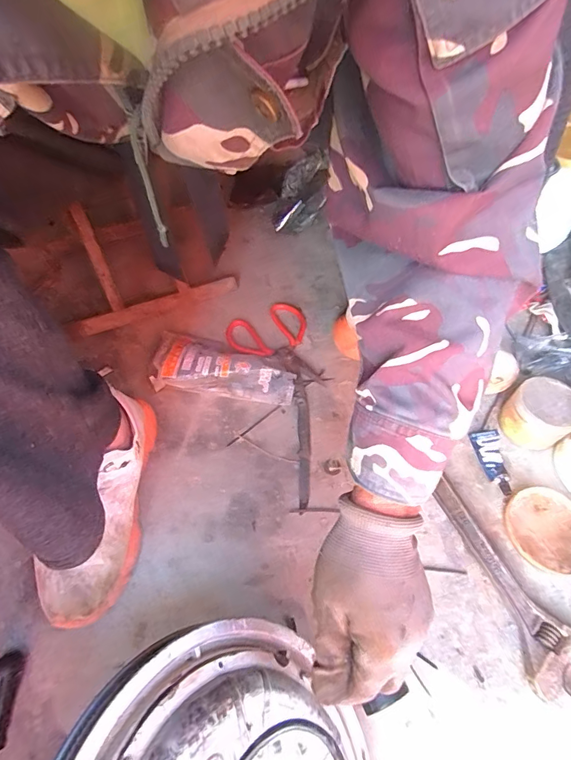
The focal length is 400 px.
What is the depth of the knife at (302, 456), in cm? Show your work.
Opposite edges: (302, 385), (306, 510)
True span across the view ≈ 17.6 cm
Apparent span = √((306 − 302)² + (510 − 385)²) = 125 px
Depth = focal length × true span ÷ apparent span = 400 × 17.6 ÷ 125 = 56.3 cm
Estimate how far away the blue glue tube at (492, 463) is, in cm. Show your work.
Opposite edges: (490, 430), (505, 497)
True span across the view ≈ 9.3 cm
Apparent span = √((505 − 490)² + (497 − 430)²) = 69 px
Depth = focal length × true span ÷ apparent span = 400 × 9.3 ÷ 69 = 53.9 cm
